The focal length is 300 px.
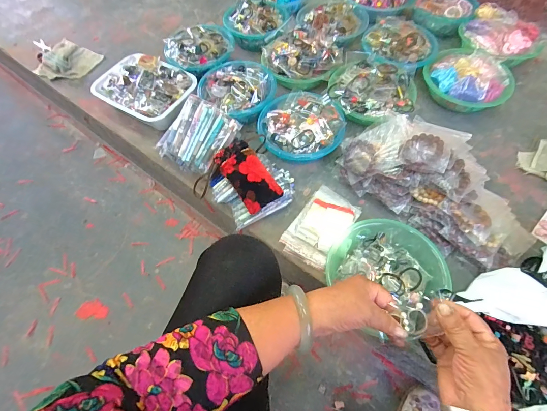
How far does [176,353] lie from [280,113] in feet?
2.11

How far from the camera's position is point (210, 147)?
767 mm

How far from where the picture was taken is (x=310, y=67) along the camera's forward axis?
2.957 ft

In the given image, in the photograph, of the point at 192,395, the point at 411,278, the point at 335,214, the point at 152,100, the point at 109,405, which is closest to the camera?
the point at 109,405

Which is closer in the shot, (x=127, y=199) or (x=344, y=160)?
(x=344, y=160)

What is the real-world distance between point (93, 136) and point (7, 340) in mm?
716

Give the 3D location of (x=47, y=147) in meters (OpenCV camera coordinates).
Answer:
(-0.864, -0.221, 1.153)

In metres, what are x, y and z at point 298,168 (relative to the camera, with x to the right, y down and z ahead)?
(0.067, -0.102, 0.822)

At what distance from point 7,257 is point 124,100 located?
2.060 feet

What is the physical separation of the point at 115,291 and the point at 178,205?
316 millimetres

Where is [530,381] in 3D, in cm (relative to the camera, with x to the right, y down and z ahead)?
(45.2, 31.0, 53.1)

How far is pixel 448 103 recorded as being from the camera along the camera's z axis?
885 mm

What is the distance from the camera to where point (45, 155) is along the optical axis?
44.55 inches

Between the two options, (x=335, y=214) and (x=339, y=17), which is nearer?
(x=335, y=214)

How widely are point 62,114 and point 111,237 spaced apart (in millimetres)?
653

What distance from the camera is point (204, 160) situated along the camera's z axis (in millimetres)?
766

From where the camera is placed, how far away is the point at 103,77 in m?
0.92

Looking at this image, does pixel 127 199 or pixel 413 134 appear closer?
pixel 413 134

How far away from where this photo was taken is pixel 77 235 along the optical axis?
0.97 metres

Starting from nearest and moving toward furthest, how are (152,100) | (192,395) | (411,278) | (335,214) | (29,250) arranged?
(192,395) < (411,278) < (335,214) < (152,100) < (29,250)

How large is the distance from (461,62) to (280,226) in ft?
2.28

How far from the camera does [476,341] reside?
32.1cm

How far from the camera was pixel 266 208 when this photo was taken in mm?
721
